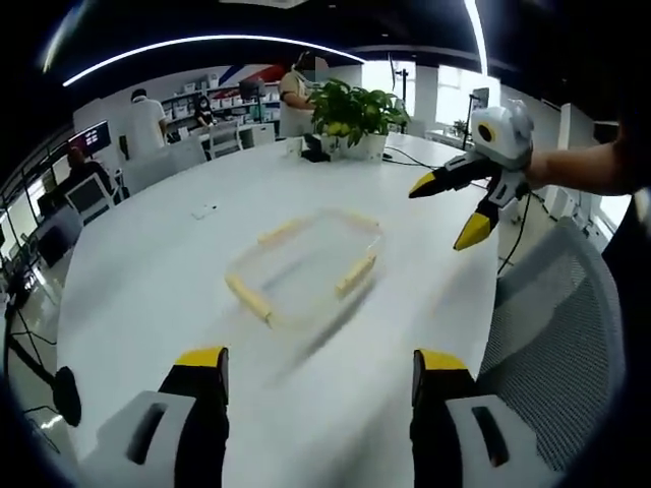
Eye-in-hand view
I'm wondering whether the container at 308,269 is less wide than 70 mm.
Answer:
no
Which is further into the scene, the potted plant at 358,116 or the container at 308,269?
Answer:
the potted plant
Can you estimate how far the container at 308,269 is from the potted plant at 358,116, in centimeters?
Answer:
63 cm
